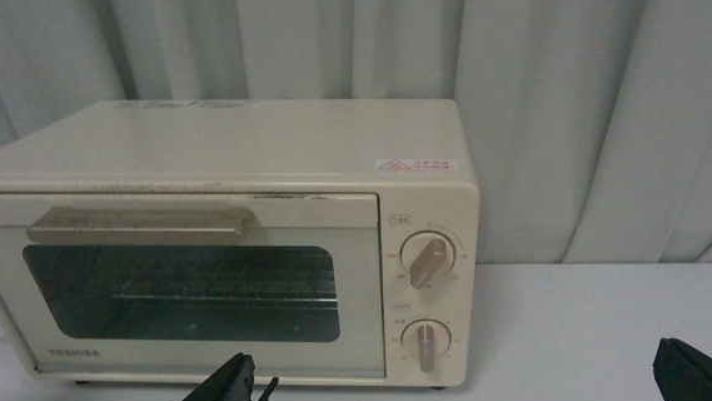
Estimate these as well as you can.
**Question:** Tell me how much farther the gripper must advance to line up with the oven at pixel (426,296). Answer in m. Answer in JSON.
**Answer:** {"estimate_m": 0.211}

